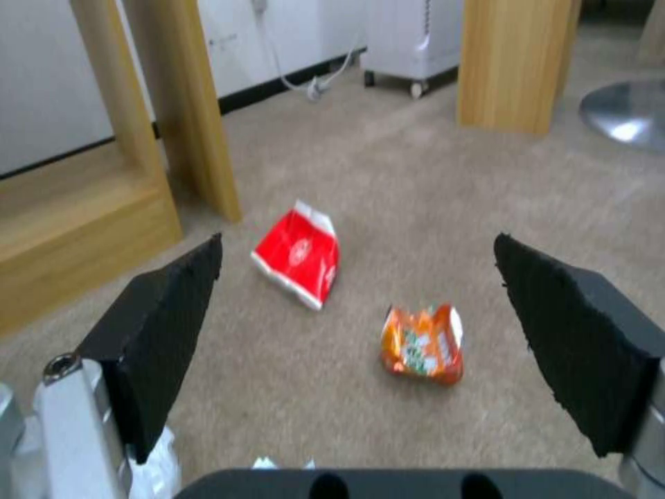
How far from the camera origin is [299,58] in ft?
4.866

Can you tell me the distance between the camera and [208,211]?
0.743 m

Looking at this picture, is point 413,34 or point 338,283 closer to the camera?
point 338,283

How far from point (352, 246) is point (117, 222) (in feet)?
1.385

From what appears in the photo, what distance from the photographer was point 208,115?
1.998 feet

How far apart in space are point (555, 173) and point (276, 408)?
663mm

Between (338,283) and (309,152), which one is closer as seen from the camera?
(338,283)

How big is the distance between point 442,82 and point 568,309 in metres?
1.337

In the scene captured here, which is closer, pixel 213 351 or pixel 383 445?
pixel 383 445

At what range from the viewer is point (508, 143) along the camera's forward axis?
83.2 centimetres

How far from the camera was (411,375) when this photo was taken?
1.312 ft

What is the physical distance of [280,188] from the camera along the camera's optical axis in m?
0.794

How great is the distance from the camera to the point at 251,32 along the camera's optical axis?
1.315 meters

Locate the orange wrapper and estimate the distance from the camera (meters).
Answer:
(422, 344), 0.393 meters

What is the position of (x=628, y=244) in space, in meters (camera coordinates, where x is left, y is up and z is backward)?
(-0.459, -0.002, -0.519)

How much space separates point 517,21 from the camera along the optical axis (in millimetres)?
784

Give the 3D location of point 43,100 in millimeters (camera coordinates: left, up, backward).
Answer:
(847, 311, -967)

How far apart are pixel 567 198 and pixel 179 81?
767 mm
